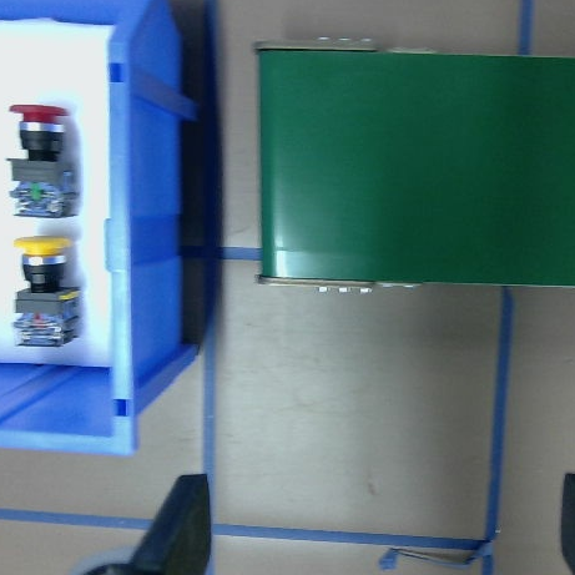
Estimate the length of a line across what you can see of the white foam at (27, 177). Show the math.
Actual size: about 25.3 cm
Endpoints: (26, 362), (28, 20)
Size in the image = sqrt((28 - 26)^2 + (362 - 20)^2) = 342 px
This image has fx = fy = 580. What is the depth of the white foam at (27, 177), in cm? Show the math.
Distance from the camera = focal length * actual size / size in the image = 580 * 25.3 / 342 = 42.9 cm
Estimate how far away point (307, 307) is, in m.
0.47
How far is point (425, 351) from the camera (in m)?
0.47
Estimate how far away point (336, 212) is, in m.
0.39
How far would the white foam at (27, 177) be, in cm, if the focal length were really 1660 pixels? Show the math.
Distance from the camera = focal length * actual size / size in the image = 1660 * 25.3 / 342 = 122.8 cm
